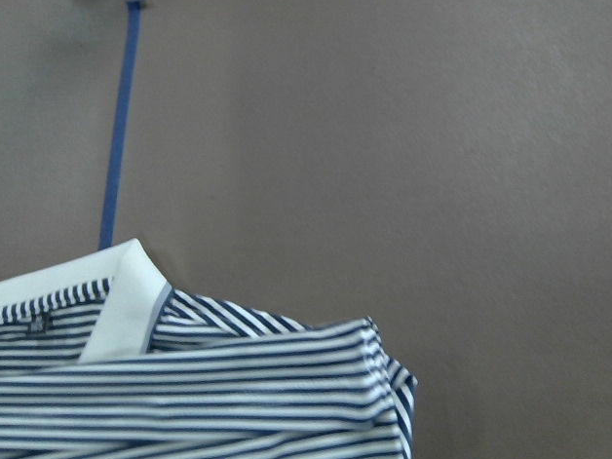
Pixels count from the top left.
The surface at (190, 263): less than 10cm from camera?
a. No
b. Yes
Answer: a
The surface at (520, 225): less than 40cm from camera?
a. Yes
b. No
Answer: a
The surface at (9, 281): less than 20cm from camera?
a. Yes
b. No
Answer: b
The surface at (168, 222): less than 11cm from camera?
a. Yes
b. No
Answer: b
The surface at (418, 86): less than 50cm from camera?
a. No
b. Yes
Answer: b
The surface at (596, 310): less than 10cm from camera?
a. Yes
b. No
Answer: b
